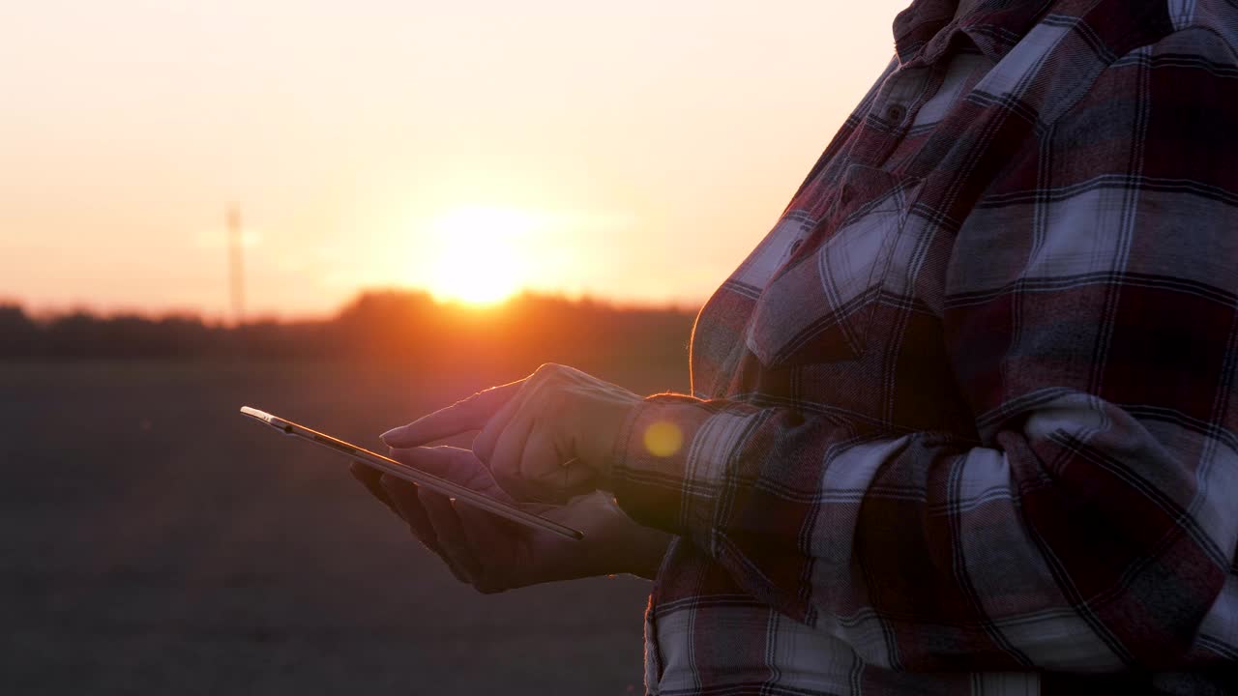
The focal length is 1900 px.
[INFO] est. length of the shirt pocket: 0.14 metres
